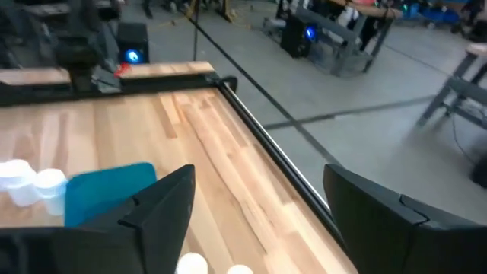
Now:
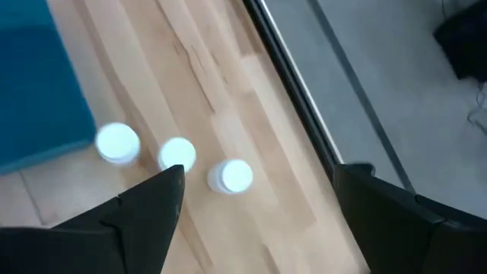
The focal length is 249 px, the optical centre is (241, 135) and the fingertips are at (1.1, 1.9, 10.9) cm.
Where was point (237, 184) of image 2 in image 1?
out of view
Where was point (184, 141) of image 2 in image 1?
[244, 266]
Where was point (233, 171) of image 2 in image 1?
out of view
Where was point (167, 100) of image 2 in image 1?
[225, 242]
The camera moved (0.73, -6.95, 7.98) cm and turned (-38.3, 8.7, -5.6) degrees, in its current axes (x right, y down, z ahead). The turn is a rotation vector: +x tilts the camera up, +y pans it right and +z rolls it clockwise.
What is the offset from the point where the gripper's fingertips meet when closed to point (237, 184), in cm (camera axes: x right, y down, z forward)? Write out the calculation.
Match in image 1: out of view, so can't triangulate
Depth by eye ≈ 27.1 cm
Right of the camera = (x - centre x) × depth / focal length = (237 - 241) × 27.1 / 249 = -0.4 cm
Down from the camera = (y - centre y) × depth / focal length = (184 - 135) × 27.1 / 249 = 5.3 cm
From the fingertips = (right, down, depth) - fingertips = (-0.4, 5.3, 27.1) - (1.1, 1.9, 10.9) = (-1.5, 3.4, 16.2) cm
Is that point where the fingertips would close? no
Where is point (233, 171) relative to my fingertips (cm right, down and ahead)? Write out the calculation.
Match in image 1: out of view, so can't triangulate
Depth by eye ≈ 27.3 cm
Right of the camera = (x - centre x) × depth / focal length = (233 - 241) × 27.3 / 249 = -0.9 cm
Down from the camera = (y - centre y) × depth / focal length = (171 - 135) × 27.3 / 249 = 3.9 cm
From the fingertips = (right, down, depth) - fingertips = (-0.9, 3.9, 27.3) - (1.1, 1.9, 10.9) = (-2.0, 2.0, 16.4) cm
Is that point where the fingertips would close? no
